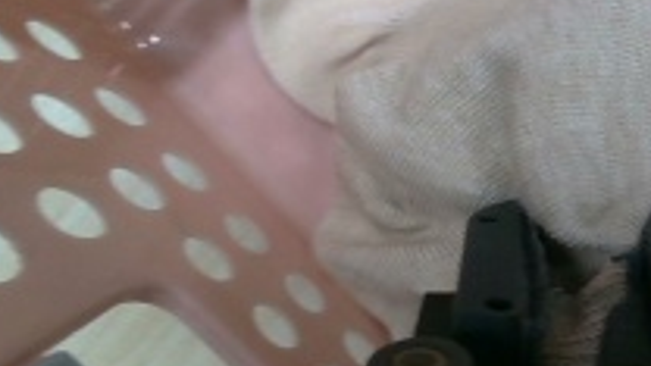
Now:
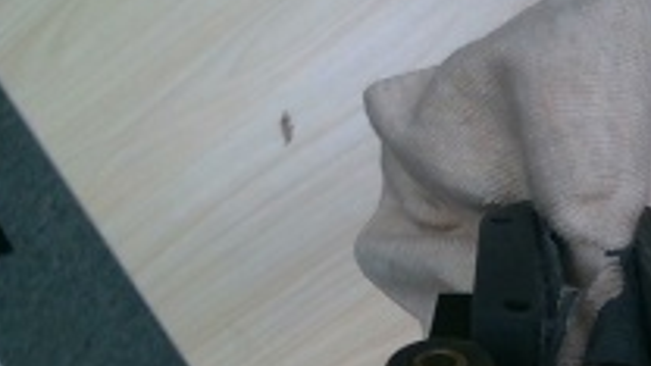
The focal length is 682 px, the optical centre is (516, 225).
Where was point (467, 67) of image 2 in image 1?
moved
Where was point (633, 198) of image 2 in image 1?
moved
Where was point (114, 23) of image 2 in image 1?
out of view
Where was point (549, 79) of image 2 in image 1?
moved
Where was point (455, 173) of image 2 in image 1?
moved
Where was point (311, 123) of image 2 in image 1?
out of view
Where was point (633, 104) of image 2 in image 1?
moved
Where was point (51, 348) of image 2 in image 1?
out of view
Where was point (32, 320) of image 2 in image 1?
out of view
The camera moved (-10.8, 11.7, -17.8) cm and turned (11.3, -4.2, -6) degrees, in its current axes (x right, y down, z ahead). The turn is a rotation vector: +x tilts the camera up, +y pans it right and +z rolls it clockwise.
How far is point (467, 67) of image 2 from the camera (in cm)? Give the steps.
Match in image 1: it moved, so can't triangulate
Estimated depth: about 12.6 cm
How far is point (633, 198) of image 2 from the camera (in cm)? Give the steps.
Match in image 1: it moved, so can't triangulate
Estimated depth: about 11.4 cm
